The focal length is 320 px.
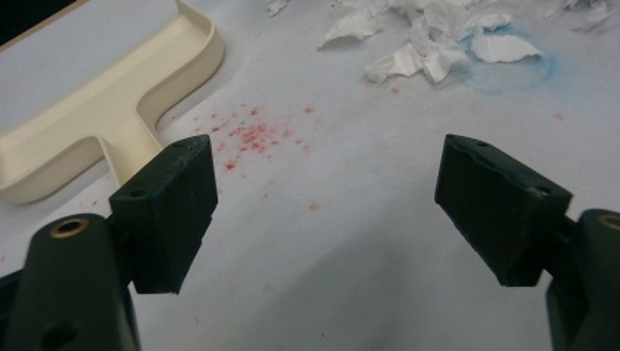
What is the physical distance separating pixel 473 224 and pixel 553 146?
0.071 m

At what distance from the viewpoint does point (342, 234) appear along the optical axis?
0.424 ft

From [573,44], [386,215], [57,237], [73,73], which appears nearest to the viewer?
[57,237]

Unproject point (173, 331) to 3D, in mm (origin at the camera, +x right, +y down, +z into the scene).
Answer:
(-54, 62, 125)

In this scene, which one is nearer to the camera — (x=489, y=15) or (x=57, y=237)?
(x=57, y=237)

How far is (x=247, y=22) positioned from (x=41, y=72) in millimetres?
198

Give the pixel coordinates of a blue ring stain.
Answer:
(512, 66)

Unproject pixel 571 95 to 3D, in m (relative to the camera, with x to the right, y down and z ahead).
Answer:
(0.113, -0.035, 0.137)

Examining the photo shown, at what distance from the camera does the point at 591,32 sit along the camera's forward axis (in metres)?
0.152

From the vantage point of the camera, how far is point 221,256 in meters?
0.137

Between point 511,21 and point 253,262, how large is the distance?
0.181 m

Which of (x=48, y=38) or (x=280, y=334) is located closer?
(x=280, y=334)

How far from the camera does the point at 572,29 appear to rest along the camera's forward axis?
15.6cm

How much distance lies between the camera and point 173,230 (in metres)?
0.078

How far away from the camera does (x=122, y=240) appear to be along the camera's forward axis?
71 millimetres

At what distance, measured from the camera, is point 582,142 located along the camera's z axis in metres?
0.125

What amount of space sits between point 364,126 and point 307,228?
0.058m

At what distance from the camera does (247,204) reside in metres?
0.148
